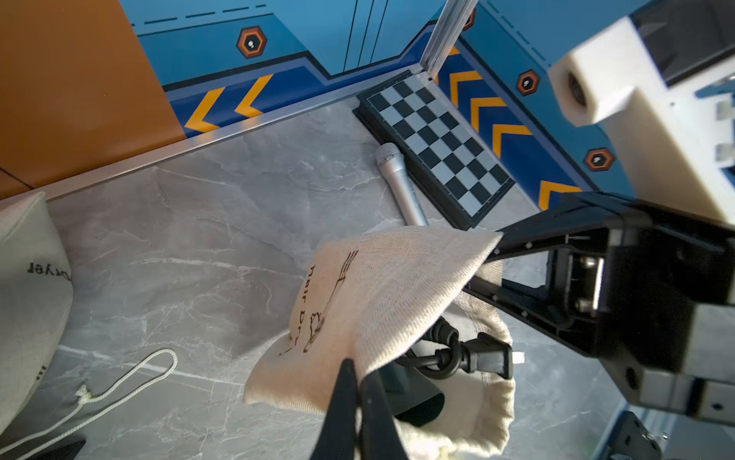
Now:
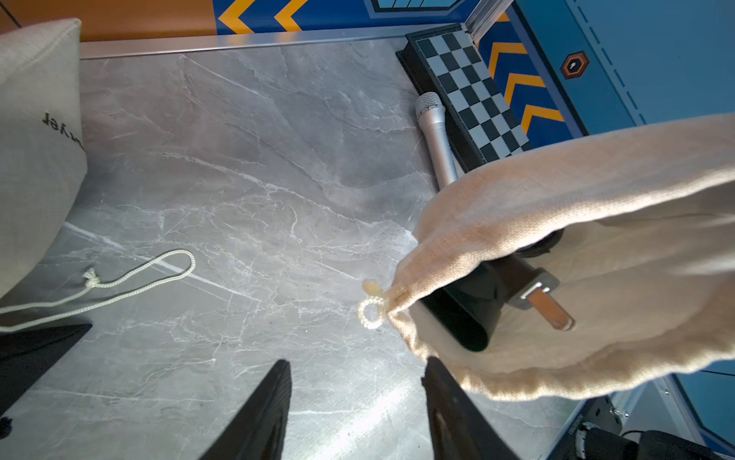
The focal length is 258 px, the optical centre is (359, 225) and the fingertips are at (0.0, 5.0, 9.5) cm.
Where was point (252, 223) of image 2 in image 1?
[228, 308]
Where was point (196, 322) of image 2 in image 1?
[181, 419]
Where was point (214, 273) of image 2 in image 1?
[195, 366]
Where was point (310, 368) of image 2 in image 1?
[297, 445]
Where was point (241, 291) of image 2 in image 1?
[222, 378]
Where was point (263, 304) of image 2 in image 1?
[244, 388]
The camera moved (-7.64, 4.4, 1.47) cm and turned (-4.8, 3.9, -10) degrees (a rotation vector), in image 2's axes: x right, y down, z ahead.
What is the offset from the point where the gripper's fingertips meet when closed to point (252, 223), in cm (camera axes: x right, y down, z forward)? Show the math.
Same point in image 1: (228, 308)
Lens distortion: small
Without the rotation = (228, 308) rotated by (4.8, -3.9, 10) degrees = (197, 262)
Parallax in x = 197 - 252 = -55 px
Pixels from centre = 197 - 359 = -162 px
Depth = (focal length * move right - pixels from centre * move ahead) / parallax = (258 * (-7.64) - (-162) * 1.47) / (-55) = (-1971.12 - (-238.14)) / (-55) = -1732.98 / (-55) = 31.5 cm
Right of the camera = (x - centre x) * depth / focal length = (252 - 359) * 31.5 / 258 = -13.1 cm
Down from the camera = (y - centre y) * depth / focal length = (223 - 225) * 31.5 / 258 = -0.2 cm
Offset = (right, down, depth) - fingertips = (-13.1, -0.2, 31.5) - (0.0, 5.0, 9.5) = (-13.1, -5.2, 22.0) cm
Between the fingers? no
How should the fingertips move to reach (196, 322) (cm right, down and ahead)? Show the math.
Same point in image 1: (181, 419)
Lens distortion: small
Without the rotation = (181, 419) rotated by (4.8, -3.9, 10) degrees = (135, 362)
Parallax in x = 135 - 196 = -61 px
Pixels from centre = 135 - 359 = -224 px
Depth = (focal length * move right - pixels from centre * move ahead) / parallax = (258 * (-7.64) - (-224) * 1.47) / (-61) = (-1971.12 - (-329.28)) / (-61) = -1641.84 / (-61) = 26.9 cm
Right of the camera ≈ -17.0 cm
Down from the camera ≈ 9.5 cm
Offset = (right, down, depth) - fingertips = (-17.0, 9.5, 26.9) - (0.0, 5.0, 9.5) = (-17.0, 4.5, 17.4) cm
Between the fingers? no
